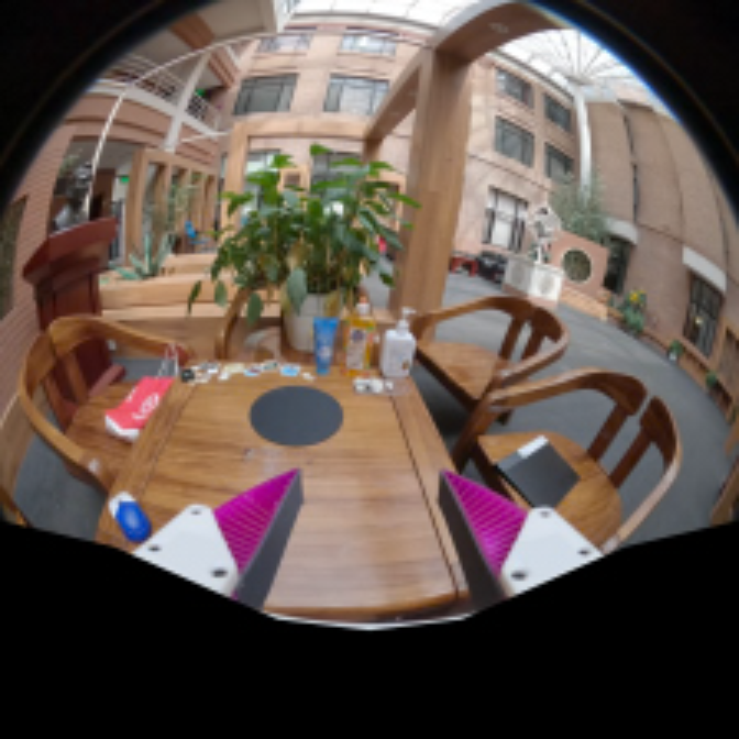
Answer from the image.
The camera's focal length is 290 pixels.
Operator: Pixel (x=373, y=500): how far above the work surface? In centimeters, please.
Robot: around 0.0cm
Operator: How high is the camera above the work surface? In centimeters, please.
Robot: around 41.9cm
